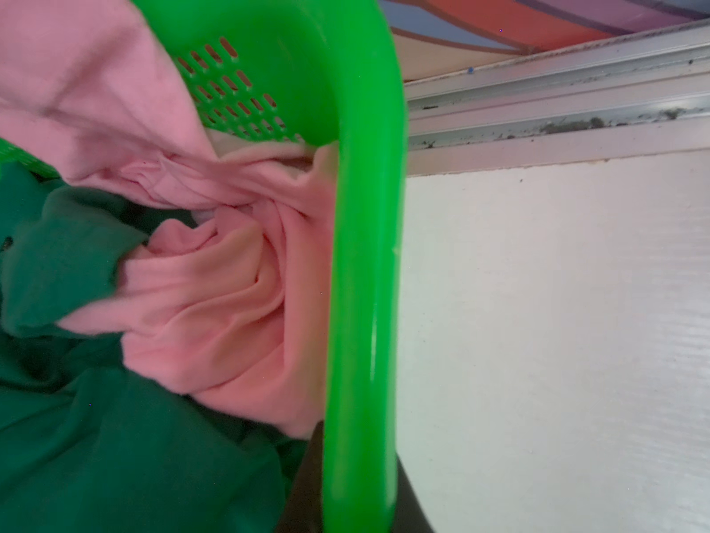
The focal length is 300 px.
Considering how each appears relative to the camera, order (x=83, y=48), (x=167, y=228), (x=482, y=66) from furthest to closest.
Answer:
(x=482, y=66) > (x=167, y=228) > (x=83, y=48)

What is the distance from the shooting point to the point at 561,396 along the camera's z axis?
13.5cm

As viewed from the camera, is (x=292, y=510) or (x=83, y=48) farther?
(x=83, y=48)

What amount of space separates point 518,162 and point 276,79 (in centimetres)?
12.0

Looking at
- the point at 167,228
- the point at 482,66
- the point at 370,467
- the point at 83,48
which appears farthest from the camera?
the point at 482,66

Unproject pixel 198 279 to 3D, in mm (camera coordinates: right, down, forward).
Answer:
(-62, 5, 116)

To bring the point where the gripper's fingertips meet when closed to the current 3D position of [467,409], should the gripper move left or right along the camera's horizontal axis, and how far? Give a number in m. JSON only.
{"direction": "right", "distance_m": 0.059}

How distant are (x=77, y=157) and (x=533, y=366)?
227 millimetres

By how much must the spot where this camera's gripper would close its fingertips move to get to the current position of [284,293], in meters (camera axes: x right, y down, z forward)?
(-0.026, -0.040, 0.032)

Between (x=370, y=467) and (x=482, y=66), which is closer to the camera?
(x=370, y=467)

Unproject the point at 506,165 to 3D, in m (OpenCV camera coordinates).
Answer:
(0.077, -0.048, 0.153)

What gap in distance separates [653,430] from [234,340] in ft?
0.554

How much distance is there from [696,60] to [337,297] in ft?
0.706

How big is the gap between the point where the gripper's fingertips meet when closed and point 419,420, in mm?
76

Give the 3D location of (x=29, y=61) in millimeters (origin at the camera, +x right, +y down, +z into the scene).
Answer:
(-105, -63, 93)

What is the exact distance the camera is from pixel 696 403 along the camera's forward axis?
0.118m

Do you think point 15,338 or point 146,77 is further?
point 15,338

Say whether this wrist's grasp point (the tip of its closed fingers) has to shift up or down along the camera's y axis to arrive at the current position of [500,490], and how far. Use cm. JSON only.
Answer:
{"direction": "down", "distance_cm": 4.7}

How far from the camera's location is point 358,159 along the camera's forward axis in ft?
0.226

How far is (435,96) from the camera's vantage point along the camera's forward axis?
205 millimetres

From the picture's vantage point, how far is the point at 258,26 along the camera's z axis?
0.094 metres

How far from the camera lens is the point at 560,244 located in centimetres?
13.9

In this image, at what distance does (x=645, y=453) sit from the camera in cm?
12.3

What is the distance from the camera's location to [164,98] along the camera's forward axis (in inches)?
4.09

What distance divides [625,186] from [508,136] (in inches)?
2.27

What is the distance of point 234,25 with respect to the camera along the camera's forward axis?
9.5cm

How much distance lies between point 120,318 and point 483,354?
0.159 m
